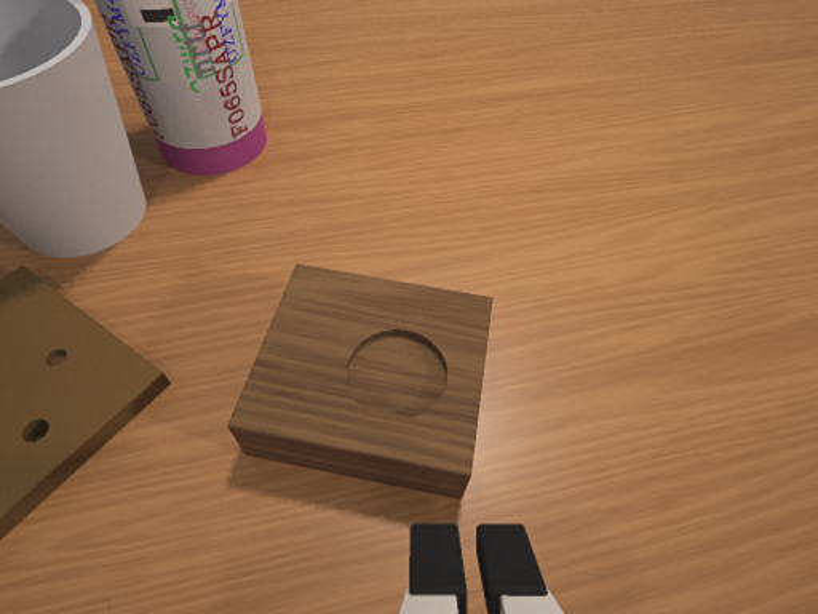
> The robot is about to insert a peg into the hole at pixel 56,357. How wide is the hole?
0.7 centimeters
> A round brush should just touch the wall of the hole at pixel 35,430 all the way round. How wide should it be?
0.8 centimeters
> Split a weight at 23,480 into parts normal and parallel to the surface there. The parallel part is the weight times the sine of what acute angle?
1 degree
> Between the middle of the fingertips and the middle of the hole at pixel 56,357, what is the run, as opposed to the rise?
14.4 centimeters
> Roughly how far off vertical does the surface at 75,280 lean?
90 degrees
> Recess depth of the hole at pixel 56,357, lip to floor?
0.3 centimeters
